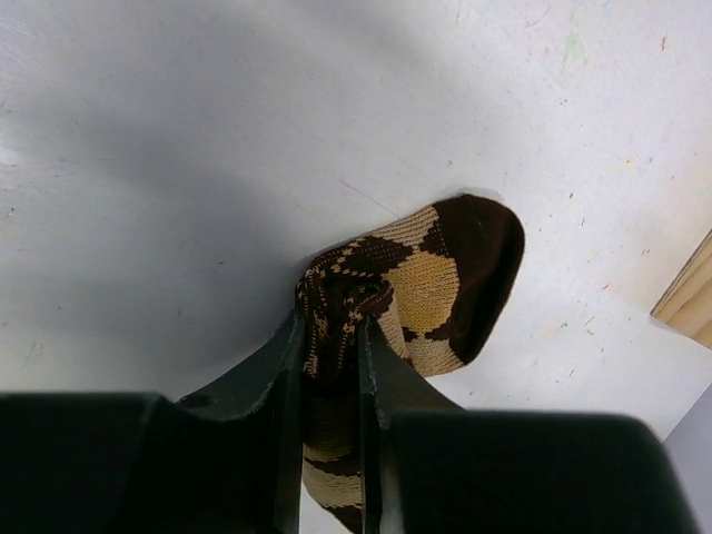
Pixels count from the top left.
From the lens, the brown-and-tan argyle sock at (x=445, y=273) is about 6 in away.
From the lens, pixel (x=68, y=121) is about 4 in away.
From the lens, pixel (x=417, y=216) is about 6 in away.
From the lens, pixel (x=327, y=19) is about 5 in away.
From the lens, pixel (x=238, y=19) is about 4 in away.
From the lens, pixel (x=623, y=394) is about 17 in away.
